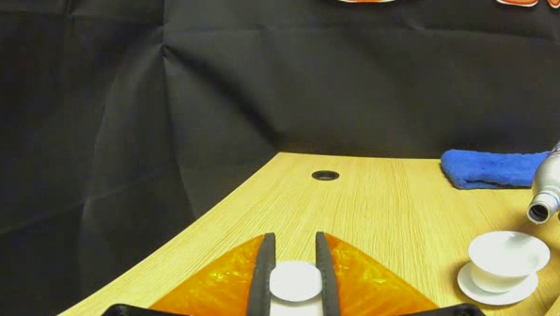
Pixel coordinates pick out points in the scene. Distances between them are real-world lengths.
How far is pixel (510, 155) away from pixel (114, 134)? 32.7 in
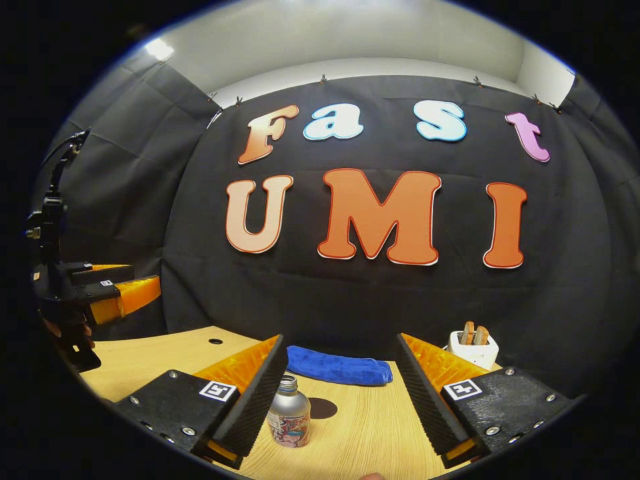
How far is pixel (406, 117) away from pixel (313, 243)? 22.0 in
